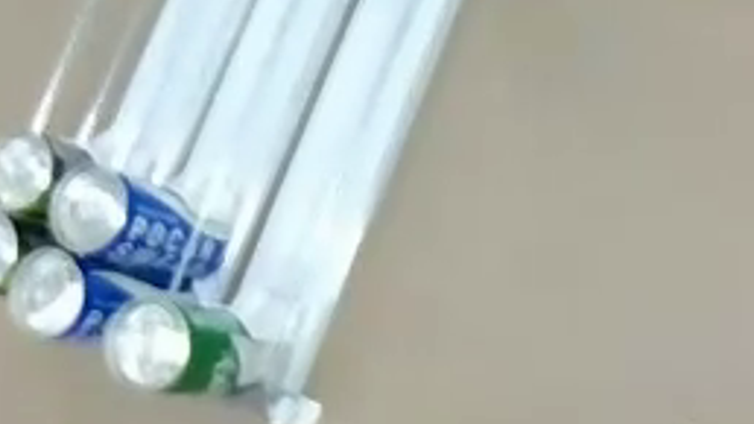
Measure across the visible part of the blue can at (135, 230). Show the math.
Actual span ≈ 5.1 cm
Opposite edges: (119, 270), (153, 189)
Apparent span = √((153 − 119)² + (270 − 189)²) = 88 px
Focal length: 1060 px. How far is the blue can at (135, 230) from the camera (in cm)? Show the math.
Distance from the camera = focal length × actual span / apparent span = 1060 × 5.1 / 88 = 61.4 cm
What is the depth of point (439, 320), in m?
0.644
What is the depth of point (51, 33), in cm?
80.0
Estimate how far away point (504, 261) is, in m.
0.639
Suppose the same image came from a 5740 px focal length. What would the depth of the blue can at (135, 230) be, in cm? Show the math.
Distance from the camera = focal length × actual span / apparent span = 5740 × 5.1 / 88 = 332.7 cm
